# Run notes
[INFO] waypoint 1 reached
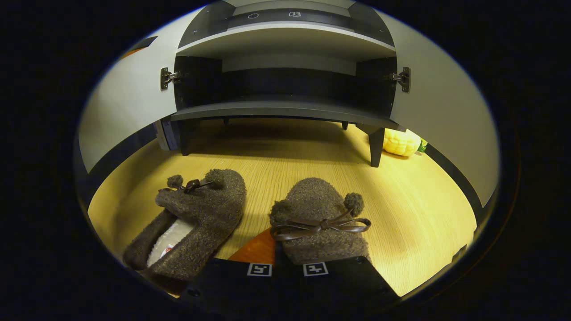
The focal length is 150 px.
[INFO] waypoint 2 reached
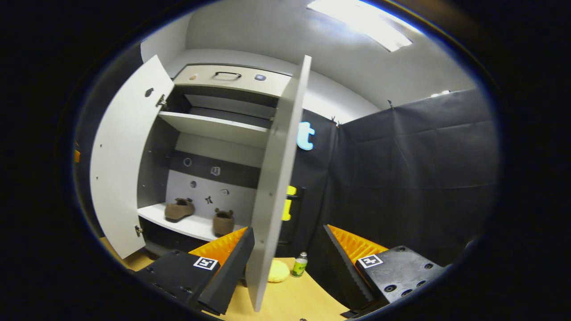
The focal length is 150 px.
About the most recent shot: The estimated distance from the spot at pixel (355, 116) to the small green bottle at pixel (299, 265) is 221.3 centimetres.
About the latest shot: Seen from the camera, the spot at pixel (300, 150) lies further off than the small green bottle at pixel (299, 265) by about 68.1 centimetres.
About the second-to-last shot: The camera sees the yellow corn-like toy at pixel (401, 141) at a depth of 29.7 centimetres.
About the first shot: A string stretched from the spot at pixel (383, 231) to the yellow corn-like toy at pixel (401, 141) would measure 29.8 centimetres.
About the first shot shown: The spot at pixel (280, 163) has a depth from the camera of 29.8 centimetres.
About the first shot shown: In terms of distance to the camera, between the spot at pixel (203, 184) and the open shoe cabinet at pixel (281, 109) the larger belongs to the open shoe cabinet at pixel (281, 109).
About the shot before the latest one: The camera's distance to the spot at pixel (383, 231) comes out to 14.9 centimetres.
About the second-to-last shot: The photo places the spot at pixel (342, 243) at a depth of 8.6 centimetres.
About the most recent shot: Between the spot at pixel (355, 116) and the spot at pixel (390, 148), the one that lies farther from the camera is the spot at pixel (355, 116).
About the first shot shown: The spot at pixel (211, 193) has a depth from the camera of 13.6 centimetres.
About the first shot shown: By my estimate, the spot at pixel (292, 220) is 11.6 centimetres from the camera.
